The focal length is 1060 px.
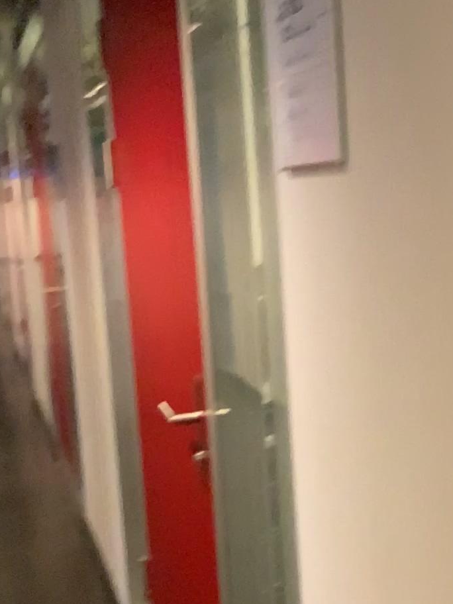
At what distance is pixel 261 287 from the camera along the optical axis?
6.01 feet

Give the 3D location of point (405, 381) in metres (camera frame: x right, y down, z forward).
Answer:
(0.17, 0.08, 1.01)

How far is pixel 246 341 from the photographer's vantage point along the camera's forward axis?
1852 mm

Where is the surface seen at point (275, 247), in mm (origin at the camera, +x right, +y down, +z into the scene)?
(80, -88, 1712)

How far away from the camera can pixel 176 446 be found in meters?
2.26

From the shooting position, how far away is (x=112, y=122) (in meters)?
2.75

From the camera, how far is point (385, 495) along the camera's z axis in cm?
109

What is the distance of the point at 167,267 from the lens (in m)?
2.22

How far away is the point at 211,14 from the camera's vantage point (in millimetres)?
1790

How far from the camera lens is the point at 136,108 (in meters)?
2.41

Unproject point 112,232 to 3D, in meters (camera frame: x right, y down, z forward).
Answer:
(-0.33, -0.20, 3.13)

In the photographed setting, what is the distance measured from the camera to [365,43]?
1.04 metres
